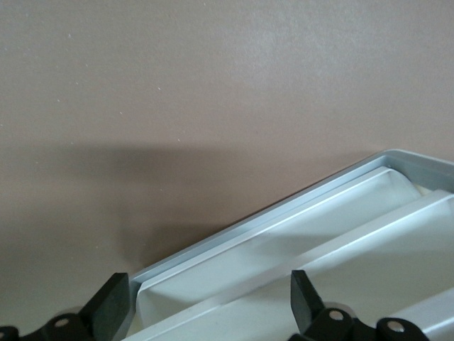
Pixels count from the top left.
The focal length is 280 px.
Verify: TCP axis passes within 2.5 cm of the drawer located at 284,248. No.
What is the forward (approach-axis) distance from the jaw tips to the drawer located at 284,248? 6.5 cm.
